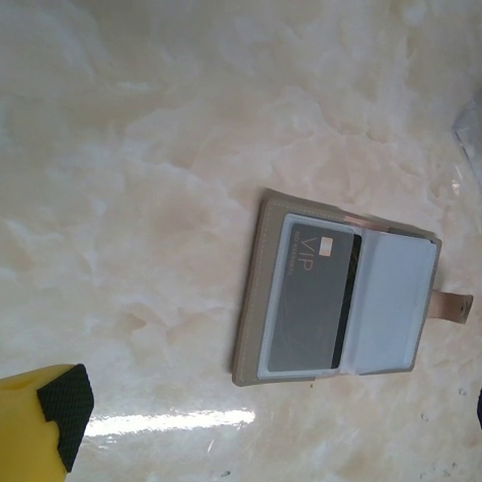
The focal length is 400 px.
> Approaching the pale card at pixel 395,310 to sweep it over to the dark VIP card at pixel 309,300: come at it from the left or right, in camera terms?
Right
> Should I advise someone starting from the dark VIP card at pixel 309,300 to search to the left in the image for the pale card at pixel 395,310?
No
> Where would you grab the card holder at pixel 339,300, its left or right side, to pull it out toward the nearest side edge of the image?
Right
